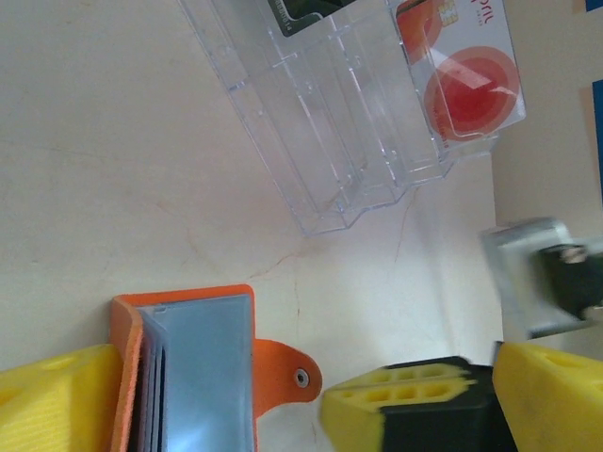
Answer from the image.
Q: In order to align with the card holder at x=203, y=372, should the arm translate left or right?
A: Left.
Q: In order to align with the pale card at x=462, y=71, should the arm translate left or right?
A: Right.
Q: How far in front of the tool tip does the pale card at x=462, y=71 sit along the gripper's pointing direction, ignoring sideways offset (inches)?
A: 6.4 inches.
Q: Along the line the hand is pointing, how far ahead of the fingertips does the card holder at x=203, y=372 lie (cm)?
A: 5.4 centimeters.
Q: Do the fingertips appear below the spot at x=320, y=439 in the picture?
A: No.
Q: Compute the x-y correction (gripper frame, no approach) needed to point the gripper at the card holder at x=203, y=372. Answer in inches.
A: 1.9 inches to the left, 2.5 inches down.
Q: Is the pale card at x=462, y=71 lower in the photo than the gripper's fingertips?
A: No.
